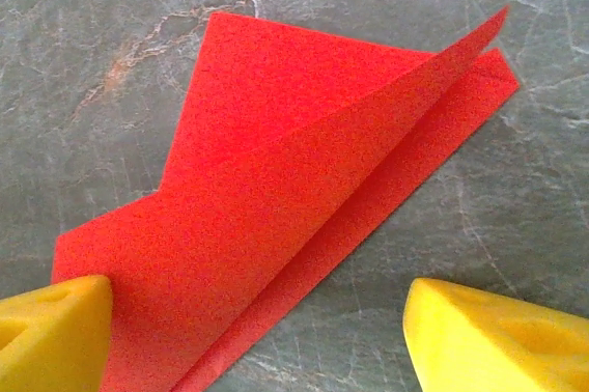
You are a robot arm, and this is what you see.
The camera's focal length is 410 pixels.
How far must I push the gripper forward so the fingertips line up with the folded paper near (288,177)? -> Close to 0.9 centimetres.
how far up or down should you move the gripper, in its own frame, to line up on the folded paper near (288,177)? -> Move the gripper 2.6 centimetres up.
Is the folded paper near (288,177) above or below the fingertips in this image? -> In the image, the folded paper near (288,177) is above the fingertips.
